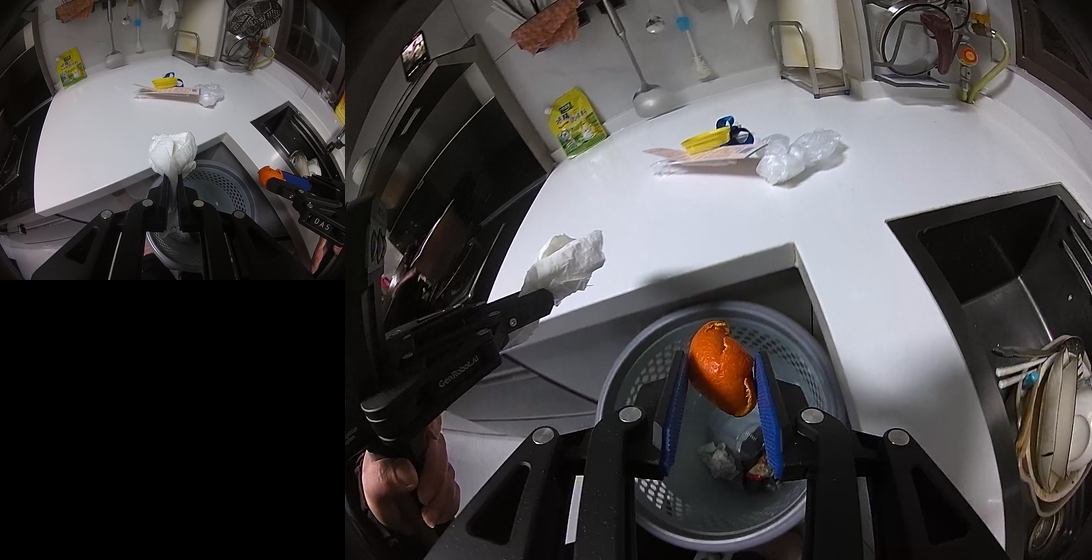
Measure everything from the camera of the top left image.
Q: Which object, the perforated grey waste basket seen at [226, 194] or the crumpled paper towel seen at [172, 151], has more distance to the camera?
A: perforated grey waste basket
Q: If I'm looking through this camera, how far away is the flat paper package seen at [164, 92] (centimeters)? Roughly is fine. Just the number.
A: 33
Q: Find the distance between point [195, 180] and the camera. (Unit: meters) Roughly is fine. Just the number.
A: 0.37
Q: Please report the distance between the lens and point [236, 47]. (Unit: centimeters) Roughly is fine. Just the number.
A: 40
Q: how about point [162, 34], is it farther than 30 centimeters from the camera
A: yep
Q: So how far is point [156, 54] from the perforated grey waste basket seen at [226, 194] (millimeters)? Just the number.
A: 726
